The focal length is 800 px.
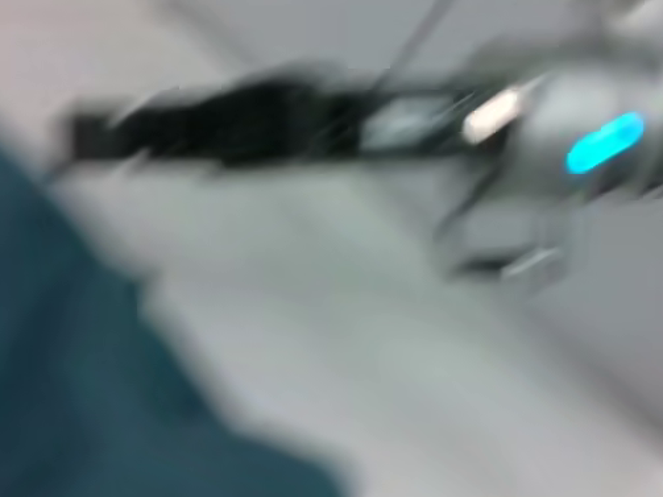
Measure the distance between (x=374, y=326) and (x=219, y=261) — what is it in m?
0.122

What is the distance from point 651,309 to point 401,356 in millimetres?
244

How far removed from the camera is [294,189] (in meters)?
0.639

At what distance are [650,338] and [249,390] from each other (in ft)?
1.288

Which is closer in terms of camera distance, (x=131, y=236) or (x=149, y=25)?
(x=131, y=236)

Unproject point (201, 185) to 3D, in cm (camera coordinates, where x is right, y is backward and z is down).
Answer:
(-8.7, -53.6, -4.2)

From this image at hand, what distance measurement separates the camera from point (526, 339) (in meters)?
0.675

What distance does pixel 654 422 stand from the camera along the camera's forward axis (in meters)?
0.664

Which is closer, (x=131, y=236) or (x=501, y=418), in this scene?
(x=131, y=236)

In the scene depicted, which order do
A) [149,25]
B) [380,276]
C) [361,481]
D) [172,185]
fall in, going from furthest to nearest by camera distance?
[149,25] → [380,276] → [172,185] → [361,481]

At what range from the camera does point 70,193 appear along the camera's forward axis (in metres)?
0.432

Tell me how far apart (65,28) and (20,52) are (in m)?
0.085

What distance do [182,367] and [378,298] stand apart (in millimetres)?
230

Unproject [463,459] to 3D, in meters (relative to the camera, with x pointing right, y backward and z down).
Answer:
(0.077, -0.472, 0.124)

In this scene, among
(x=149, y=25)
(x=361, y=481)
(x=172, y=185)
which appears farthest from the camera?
(x=149, y=25)

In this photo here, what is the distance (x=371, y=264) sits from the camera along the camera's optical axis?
61.5 cm

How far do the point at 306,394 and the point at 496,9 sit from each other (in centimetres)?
35.6

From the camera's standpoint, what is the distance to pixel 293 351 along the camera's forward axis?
447mm

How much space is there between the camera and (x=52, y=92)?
507 millimetres

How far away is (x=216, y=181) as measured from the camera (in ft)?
1.837

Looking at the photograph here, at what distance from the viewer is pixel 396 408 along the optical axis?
0.470 metres

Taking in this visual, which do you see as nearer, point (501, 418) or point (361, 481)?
point (361, 481)

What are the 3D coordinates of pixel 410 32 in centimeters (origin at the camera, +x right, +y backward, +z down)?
(6.4, -64.6, -17.4)
